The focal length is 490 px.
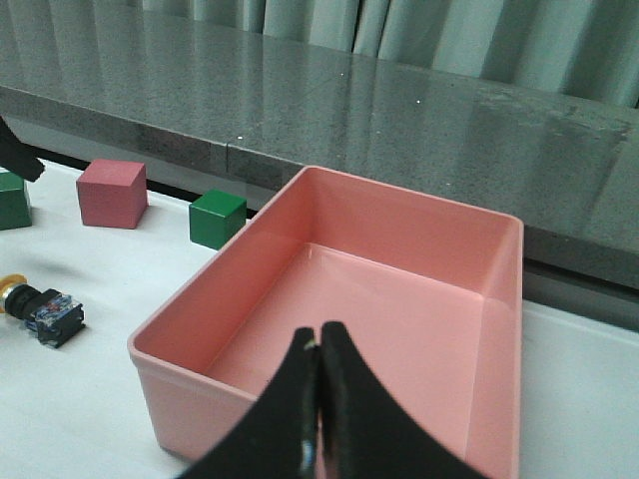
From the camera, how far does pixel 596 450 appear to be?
399 mm

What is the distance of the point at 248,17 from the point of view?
118.9cm

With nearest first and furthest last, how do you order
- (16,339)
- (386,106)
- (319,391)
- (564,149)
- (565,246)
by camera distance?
(319,391) < (16,339) < (565,246) < (564,149) < (386,106)

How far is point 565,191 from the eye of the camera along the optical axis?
1.981 ft

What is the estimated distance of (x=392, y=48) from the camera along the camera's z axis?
43.49 inches

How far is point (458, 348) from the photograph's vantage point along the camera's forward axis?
0.473 metres

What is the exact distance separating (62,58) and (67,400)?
63.5 cm

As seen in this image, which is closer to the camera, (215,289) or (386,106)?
(215,289)

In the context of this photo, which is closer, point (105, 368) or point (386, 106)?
point (105, 368)

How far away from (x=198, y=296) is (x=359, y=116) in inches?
18.50

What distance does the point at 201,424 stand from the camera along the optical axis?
31.4 cm

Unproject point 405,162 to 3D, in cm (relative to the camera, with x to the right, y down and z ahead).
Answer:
(11.3, -8.3, 62.2)

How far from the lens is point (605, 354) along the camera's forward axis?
0.496 m

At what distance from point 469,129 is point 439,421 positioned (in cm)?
50.2

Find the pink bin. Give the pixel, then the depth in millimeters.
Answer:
[479, 329], 500 millimeters

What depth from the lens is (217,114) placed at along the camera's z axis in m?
0.680

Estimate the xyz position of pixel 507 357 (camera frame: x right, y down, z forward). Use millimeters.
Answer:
(138, 94, 357)

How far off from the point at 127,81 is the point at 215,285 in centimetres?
49.3
